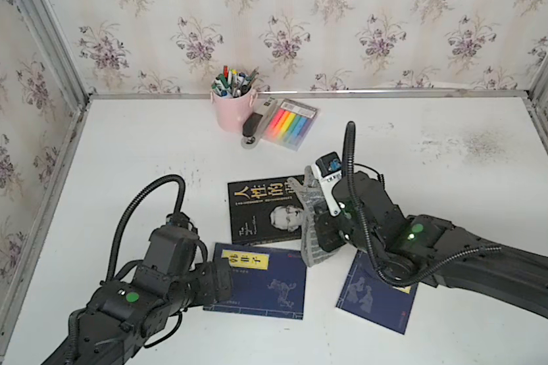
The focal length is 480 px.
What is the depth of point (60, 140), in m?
1.197
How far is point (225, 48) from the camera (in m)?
1.183
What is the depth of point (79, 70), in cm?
120.7
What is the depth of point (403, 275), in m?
0.608
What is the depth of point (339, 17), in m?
1.130
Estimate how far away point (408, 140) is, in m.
1.150
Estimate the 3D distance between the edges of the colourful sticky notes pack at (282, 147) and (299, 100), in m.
0.138
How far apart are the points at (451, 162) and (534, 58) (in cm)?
36.7
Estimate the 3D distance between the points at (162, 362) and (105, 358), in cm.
72.0
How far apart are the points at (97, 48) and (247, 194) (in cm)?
52.7
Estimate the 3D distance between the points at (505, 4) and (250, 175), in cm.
70.5
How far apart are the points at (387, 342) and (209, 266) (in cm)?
35.3
